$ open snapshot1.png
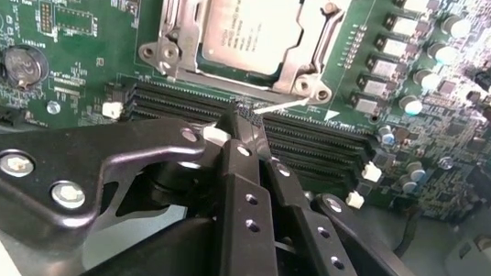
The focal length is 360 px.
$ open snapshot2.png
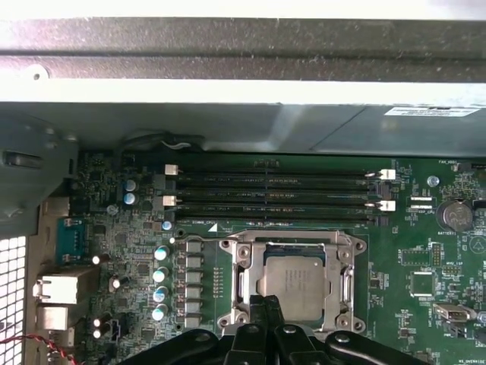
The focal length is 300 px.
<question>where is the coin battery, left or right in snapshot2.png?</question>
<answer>right</answer>
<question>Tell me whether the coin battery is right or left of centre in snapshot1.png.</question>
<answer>left</answer>
